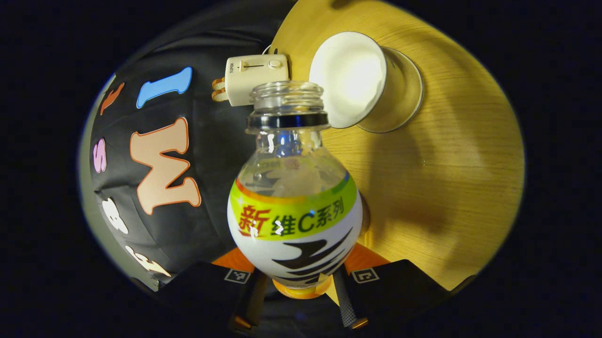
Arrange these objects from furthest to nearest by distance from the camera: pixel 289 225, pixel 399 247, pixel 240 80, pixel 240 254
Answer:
pixel 240 80 → pixel 399 247 → pixel 240 254 → pixel 289 225

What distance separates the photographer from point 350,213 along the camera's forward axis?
0.218 feet

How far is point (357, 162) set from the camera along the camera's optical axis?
0.706 ft

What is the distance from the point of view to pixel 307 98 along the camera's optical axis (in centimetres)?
6.4

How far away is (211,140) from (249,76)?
34.0 cm

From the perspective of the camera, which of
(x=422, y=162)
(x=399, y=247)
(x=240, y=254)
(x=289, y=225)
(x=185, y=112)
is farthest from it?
(x=185, y=112)

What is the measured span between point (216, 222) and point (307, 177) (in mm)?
689

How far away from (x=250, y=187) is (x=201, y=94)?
678 millimetres

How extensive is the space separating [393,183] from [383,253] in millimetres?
131

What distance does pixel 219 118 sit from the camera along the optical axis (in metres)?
0.52

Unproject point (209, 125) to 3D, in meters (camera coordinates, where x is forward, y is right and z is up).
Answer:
(0.502, -0.385, 0.214)

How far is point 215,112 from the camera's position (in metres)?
0.51

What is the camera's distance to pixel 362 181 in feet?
0.69

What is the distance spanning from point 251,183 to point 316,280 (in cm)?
8.2

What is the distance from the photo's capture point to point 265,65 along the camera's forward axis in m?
0.31

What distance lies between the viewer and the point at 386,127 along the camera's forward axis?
0.15 m

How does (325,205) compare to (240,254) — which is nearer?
(325,205)

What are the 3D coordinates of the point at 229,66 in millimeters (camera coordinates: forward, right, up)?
(270, -197, 316)

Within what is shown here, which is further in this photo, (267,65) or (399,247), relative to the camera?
(267,65)

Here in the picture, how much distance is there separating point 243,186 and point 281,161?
0.02 metres

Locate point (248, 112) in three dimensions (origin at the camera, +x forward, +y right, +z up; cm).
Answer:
(57.6, -23.8, 28.9)

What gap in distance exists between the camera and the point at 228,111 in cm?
53.3

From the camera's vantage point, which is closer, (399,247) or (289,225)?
(289,225)
